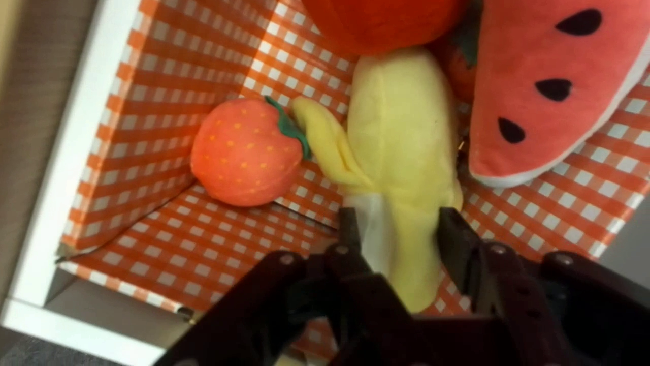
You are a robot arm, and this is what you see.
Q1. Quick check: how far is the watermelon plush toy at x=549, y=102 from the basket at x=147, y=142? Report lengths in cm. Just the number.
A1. 14.6

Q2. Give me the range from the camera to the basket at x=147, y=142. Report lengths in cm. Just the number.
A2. 13.8

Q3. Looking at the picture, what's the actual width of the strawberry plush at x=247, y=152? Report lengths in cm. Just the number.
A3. 5.4

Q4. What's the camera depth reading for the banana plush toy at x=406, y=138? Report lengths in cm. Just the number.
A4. 16.6

